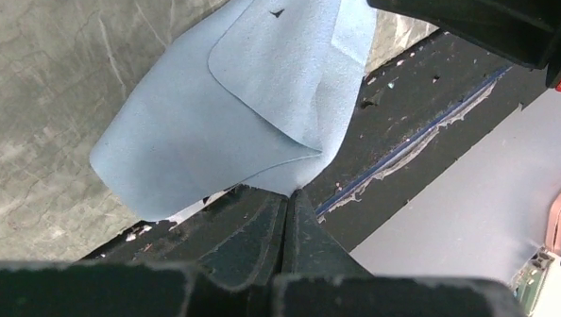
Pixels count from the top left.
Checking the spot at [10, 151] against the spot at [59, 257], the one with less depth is the spot at [10, 151].
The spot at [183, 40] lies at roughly 0.15 meters from the camera.
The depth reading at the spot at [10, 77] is 0.13 meters.
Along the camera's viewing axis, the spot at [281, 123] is 0.14 meters out.
